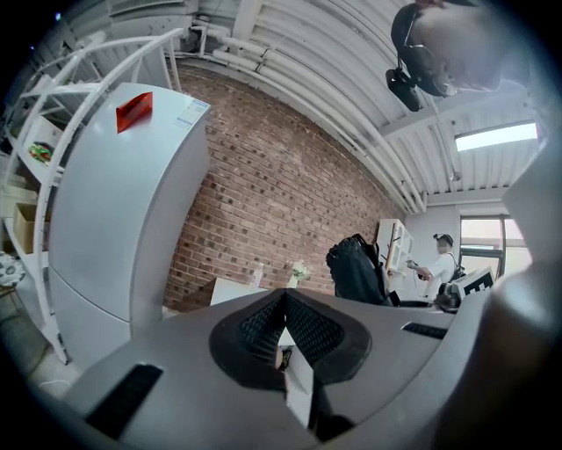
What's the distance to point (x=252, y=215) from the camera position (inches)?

Around 39.7 inches.

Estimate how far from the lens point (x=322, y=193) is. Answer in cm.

Somewhere near 129.2 centimeters.

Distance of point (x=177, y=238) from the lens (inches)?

I'd say 28.4 inches.

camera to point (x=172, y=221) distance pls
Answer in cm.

I'd estimate 54.6 centimeters.

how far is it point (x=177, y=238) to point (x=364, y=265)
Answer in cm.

I get 96.8 centimeters.

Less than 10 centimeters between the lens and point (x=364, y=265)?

no

